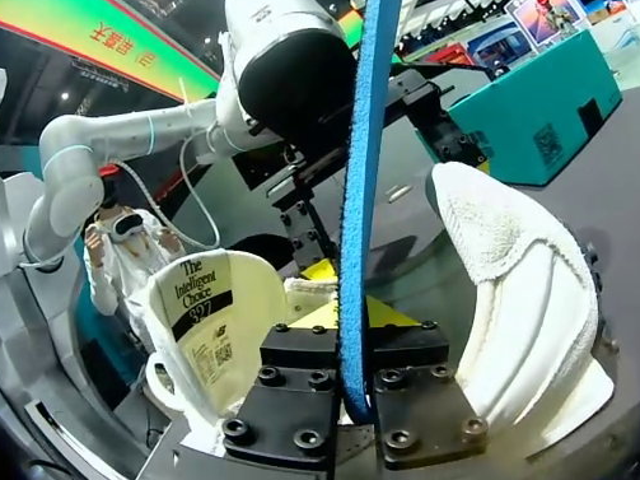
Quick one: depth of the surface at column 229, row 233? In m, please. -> 2.664
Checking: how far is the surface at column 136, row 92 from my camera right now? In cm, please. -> 433.5
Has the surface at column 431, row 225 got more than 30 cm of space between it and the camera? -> yes
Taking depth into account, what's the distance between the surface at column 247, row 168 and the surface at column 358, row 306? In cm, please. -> 276.2
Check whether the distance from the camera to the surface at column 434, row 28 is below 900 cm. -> yes
